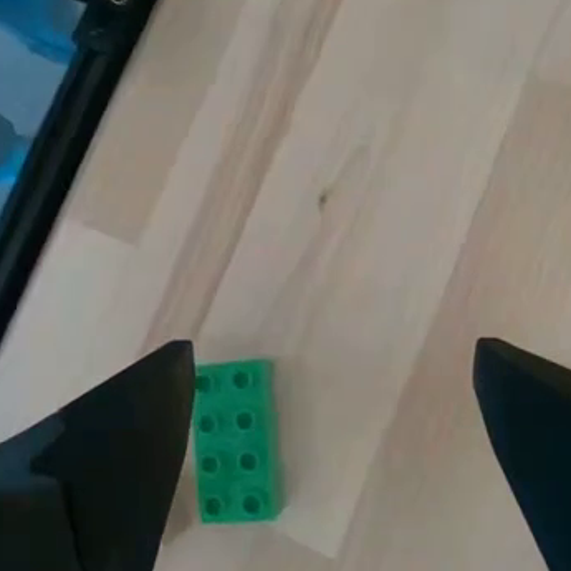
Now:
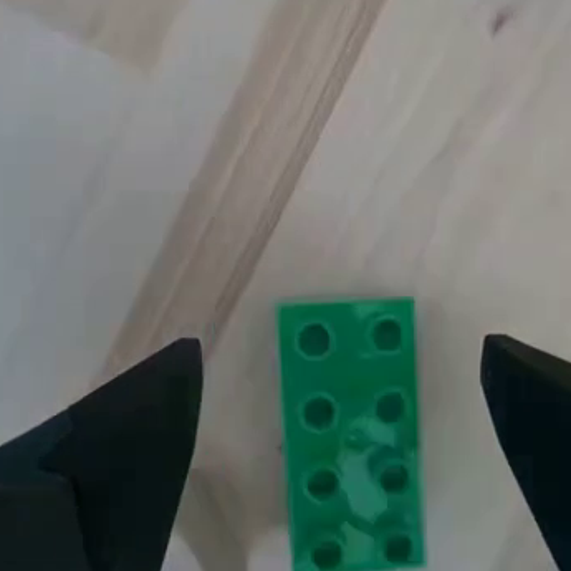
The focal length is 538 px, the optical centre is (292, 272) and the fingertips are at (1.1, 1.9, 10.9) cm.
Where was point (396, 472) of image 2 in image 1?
[248, 458]
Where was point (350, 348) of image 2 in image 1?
[220, 387]
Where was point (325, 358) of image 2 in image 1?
[207, 393]
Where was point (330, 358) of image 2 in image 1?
[210, 393]
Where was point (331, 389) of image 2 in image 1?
[213, 411]
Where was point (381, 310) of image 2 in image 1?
[240, 366]
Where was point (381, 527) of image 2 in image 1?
[241, 490]
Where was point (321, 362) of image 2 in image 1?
[206, 395]
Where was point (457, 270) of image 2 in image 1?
[307, 341]
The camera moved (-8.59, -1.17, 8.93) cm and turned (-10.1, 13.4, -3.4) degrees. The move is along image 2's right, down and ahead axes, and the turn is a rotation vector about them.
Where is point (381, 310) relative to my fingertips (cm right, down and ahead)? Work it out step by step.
Same point in image 1: (240, 366)
Lens distortion: small
Without the rotation = (240, 366) rotated by (10.1, -13.4, 3.4) degrees = (106, 265)
Parallax in x = 106 - 381 = -275 px
Pixels from centre = 106 - 292 = -186 px
Depth = (focal length * move right - pixels from centre * move ahead) / parallax = (538 * (-8.59) - (-186) * 8.93) / (-275) = (-4621.42 - (-1660.98)) / (-275) = -2960.44 / (-275) = 10.8 cm
Right of the camera = (x - centre x) * depth / focal length = (381 - 292) * 10.8 / 538 = 1.8 cm
Down from the camera = (y - centre y) * depth / focal length = (310 - 272) * 10.8 / 538 = 0.8 cm
From the fingertips = (right, down, depth) - fingertips = (1.8, 0.8, 10.8) - (1.1, 1.9, 10.9) = (0.7, -1.1, -0.1) cm
Would the fingertips close on that exact spot? maybe
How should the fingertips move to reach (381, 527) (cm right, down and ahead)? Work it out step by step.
Same point in image 1: (241, 490)
Lens distortion: small
Without the rotation = (241, 490) rotated by (10.1, -13.4, 3.4) degrees = (105, 387)
Parallax in x = 105 - 381 = -276 px
Pixels from centre = 105 - 292 = -187 px
Depth = (focal length * move right - pixels from centre * move ahead) / parallax = (538 * (-8.59) - (-187) * 8.93) / (-276) = (-4621.42 - (-1669.91)) / (-276) = -2951.51 / (-276) = 10.7 cm
Right of the camera = (x - centre x) * depth / focal length = (381 - 292) * 10.7 / 538 = 1.8 cm
Down from the camera = (y - centre y) * depth / focal length = (527 - 272) * 10.7 / 538 = 5.1 cm
From the fingertips = (right, down, depth) - fingertips = (1.8, 5.1, 10.7) - (1.1, 1.9, 10.9) = (0.7, 3.2, -0.2) cm
Would the fingertips close on that exact spot? no
